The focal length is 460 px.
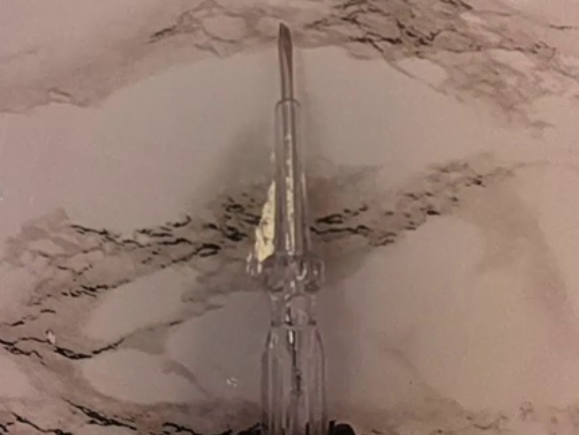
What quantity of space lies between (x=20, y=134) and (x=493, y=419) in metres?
0.141

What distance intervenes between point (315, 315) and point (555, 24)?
11.7 centimetres

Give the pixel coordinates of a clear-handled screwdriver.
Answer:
(288, 232)

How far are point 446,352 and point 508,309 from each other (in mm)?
20

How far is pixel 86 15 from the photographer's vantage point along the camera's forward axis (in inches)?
4.54

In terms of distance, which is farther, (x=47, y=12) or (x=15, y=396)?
(x=47, y=12)

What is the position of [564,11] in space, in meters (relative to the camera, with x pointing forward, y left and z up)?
(0.125, -0.092, 0.068)

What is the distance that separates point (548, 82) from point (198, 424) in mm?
132

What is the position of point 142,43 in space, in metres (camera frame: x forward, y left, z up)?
(0.114, 0.039, 0.046)

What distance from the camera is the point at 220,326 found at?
0.333 feet

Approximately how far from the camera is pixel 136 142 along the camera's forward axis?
109 millimetres

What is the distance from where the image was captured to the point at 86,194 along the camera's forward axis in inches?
4.15

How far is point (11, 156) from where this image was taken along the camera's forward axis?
106 mm

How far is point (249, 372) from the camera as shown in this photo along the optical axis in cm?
10.0

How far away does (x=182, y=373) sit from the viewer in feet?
0.324

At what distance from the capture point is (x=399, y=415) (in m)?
0.099
